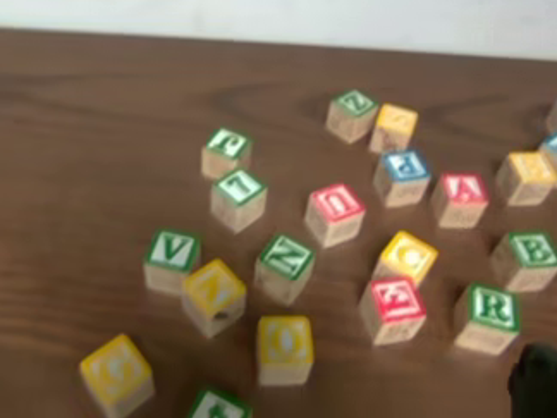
Query: In the camera image, which one lacks the other on its right side: the red-edged block at 334,209 or the wooden block at 117,374? Format: JSON
Result: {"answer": "the red-edged block"}
Query: Suppose the wooden block at 117,374 slid a tiny bit right within the picture. Would its on-screen distance from the cube at 212,295 grow? Format: JSON
Result: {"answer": "no"}
Query: Suppose something hits the red-edged block at 334,209 on the side opposite the cube at 212,295. Does the red-edged block at 334,209 move left or right in the image? Format: JSON
Result: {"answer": "left"}
